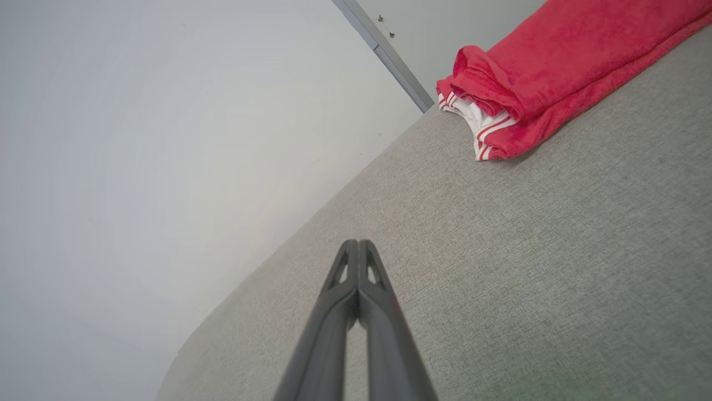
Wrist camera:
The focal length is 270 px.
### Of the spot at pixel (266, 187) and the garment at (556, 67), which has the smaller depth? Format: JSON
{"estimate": "garment at (556, 67)"}

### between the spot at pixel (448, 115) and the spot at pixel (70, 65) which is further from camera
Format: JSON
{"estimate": "spot at pixel (70, 65)"}

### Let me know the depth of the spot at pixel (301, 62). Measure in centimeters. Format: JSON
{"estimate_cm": 50.0}

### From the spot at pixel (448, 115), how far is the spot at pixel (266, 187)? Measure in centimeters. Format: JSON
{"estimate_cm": 40.0}

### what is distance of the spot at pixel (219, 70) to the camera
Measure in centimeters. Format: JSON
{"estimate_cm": 48.4}

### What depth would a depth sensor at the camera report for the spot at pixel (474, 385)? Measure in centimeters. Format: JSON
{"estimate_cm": 15.4}

